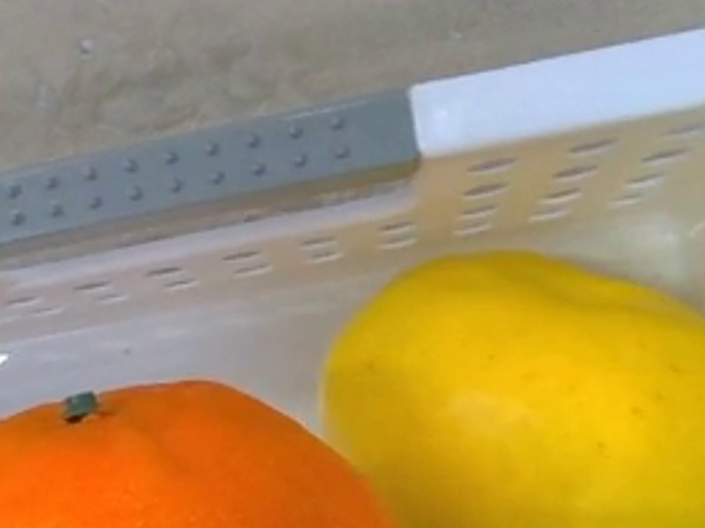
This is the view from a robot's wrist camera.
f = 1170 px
1. Which one is farther, camera-wise: the surface at 215,175 or the surface at 105,440?
A. the surface at 215,175
B. the surface at 105,440
A
2. Which one is farther, camera-wise: the surface at 191,41 or the surface at 449,121?
A. the surface at 191,41
B. the surface at 449,121
A
3. Which one is farther, camera-wise: the surface at 355,360 or the surface at 266,186?
A. the surface at 355,360
B. the surface at 266,186
A
4. What depth would a depth sensor at the camera report for the surface at 178,489?
A. 191 mm
B. 302 mm
C. 121 mm
D. 76 mm
C
5. Taking depth into account, what's the distance between the surface at 178,489 and the surface at 449,121?
A. 79 mm
B. 45 mm
C. 136 mm
A
